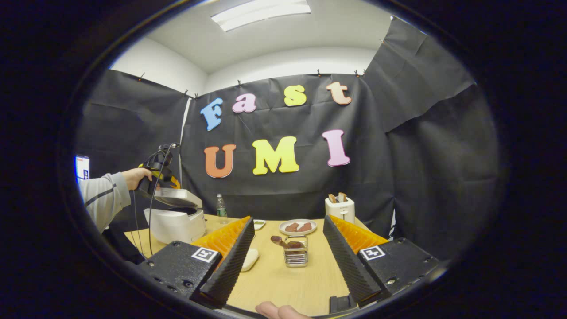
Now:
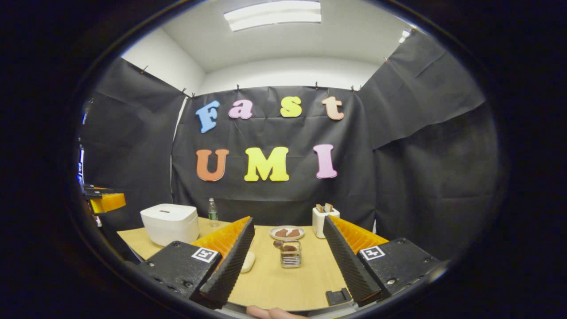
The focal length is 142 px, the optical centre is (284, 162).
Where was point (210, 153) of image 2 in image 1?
[217, 150]
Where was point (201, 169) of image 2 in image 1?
[209, 166]
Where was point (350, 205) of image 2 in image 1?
[366, 194]
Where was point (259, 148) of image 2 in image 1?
[266, 139]
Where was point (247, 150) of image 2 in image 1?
[254, 143]
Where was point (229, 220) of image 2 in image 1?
[238, 216]
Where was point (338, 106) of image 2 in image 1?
[344, 91]
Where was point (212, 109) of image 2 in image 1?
[216, 106]
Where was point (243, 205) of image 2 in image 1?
[254, 200]
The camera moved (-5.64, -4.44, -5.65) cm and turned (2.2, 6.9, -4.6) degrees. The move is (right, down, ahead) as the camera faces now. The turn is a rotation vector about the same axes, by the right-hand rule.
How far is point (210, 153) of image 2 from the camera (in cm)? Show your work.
Same point in image 1: (217, 150)
Lens distortion: too large to triangulate
Depth: about 110.9 cm
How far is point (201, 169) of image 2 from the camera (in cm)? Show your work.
Same point in image 1: (209, 166)
Lens distortion: too large to triangulate
Depth: about 106.9 cm
